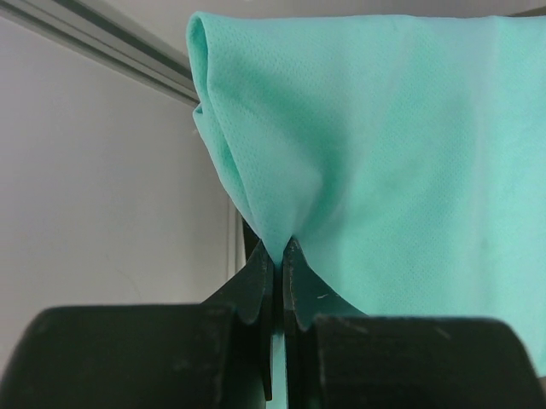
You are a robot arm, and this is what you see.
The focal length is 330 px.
Operator: What's the distance from my viewpoint to the spot at 247,37?
Robot: 0.121 m
Operator: Looking at this photo, what's the depth of the spot at 312,92?
Robot: 0.136 m
Operator: Given the spot at 12,160 and the spot at 342,112, return the one farther from the camera.
Robot: the spot at 12,160
